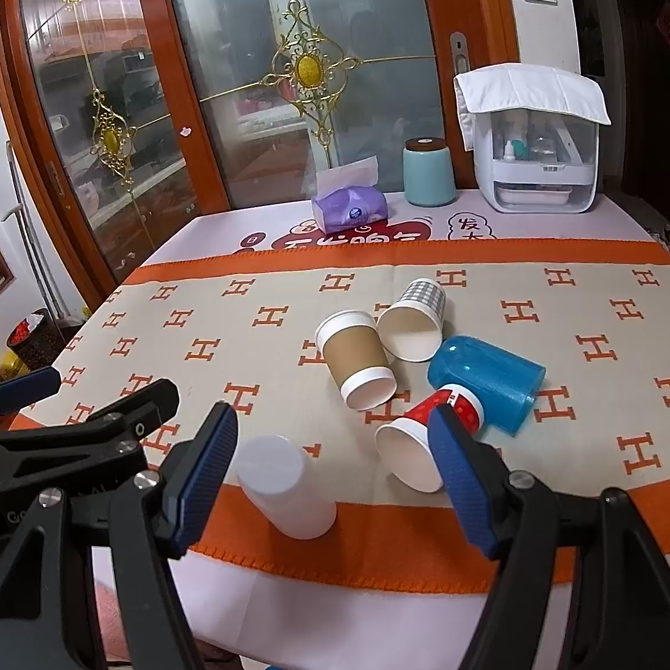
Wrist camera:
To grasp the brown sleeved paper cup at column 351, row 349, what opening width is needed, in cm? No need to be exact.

6 centimeters

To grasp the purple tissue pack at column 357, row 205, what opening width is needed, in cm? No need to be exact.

8 centimeters

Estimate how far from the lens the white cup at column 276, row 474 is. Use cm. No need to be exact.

22 centimeters

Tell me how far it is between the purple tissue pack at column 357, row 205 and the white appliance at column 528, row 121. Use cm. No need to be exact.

38 centimeters

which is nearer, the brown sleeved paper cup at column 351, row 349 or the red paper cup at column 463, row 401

the red paper cup

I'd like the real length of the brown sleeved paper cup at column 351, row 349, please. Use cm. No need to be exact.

10 centimeters

